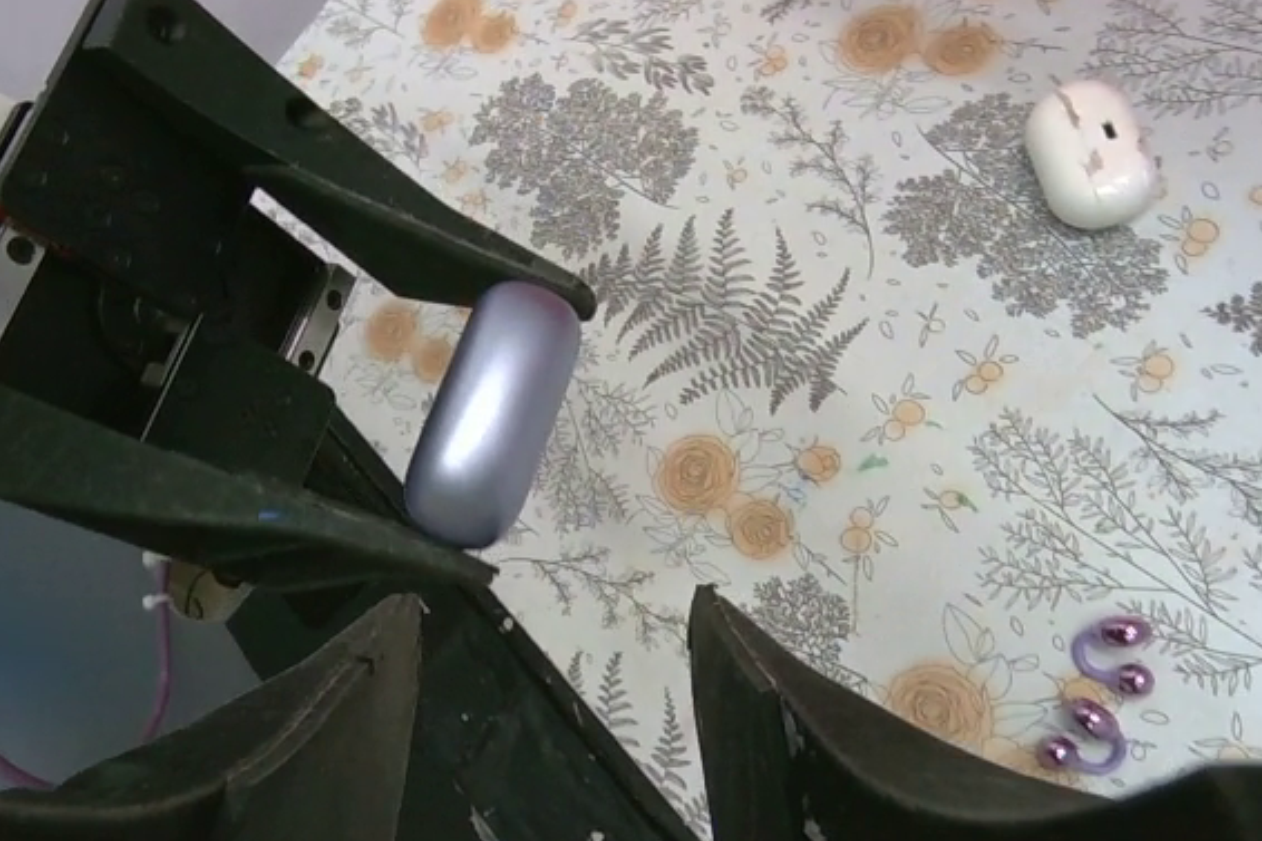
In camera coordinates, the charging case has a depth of 0.352 meters.
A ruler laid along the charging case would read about 0.064 meters.
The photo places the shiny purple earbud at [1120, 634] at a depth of 0.318 meters.
